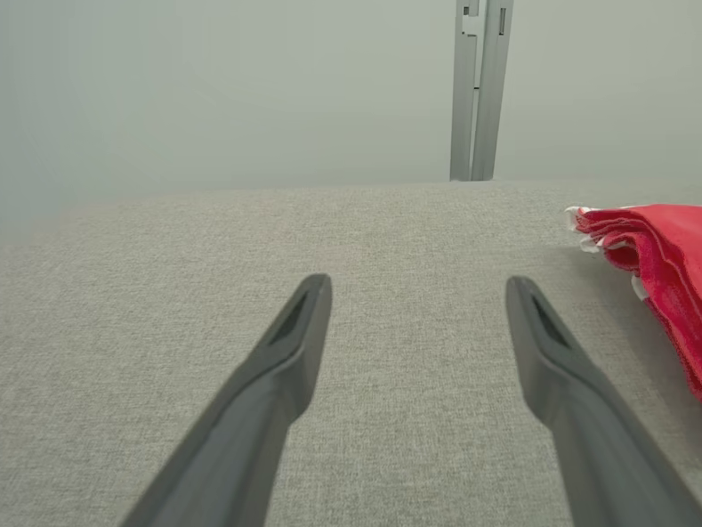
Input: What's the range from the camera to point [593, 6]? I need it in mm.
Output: 581 mm or so.
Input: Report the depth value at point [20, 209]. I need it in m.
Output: Roughly 0.834 m from the viewpoint.
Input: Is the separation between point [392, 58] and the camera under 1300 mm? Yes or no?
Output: yes
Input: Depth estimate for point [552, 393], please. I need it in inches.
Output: Close to 3.2 in.
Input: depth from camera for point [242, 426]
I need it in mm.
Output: That's 69 mm.
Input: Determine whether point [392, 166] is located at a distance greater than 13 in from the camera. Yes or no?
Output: yes
